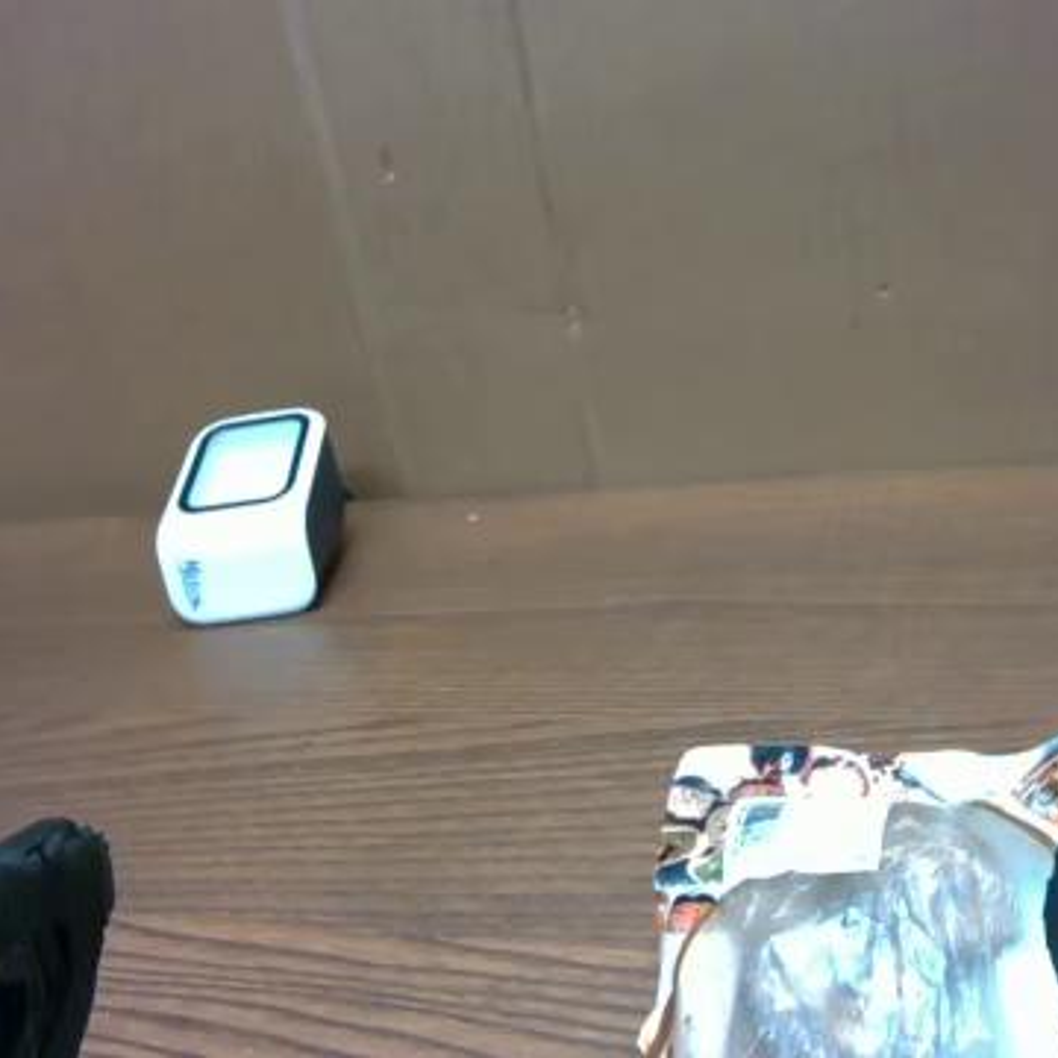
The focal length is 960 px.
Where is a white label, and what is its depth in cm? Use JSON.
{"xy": [797, 836], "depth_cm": 27.7}
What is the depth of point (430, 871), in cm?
35.8
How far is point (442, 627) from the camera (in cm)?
52.3
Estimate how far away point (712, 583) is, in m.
0.52
